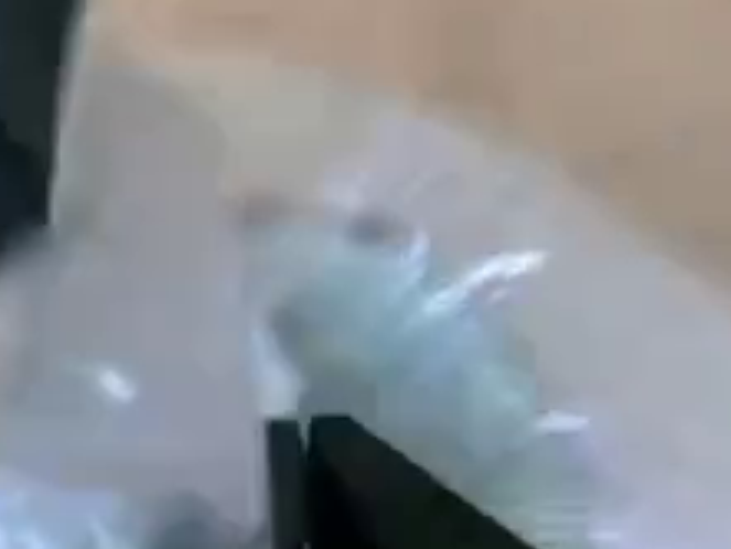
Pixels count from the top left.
Depth estimate for the spot at pixel (329,1), please. [inches] Tell me briefly.
I'd say 9.6 inches.
Depth estimate for the spot at pixel (491,305), please. [inches] Tell me briefly.
I'd say 9.1 inches.
Depth estimate for the spot at pixel (692,507), please. [inches] Tell me briefly.
I'd say 9.2 inches.
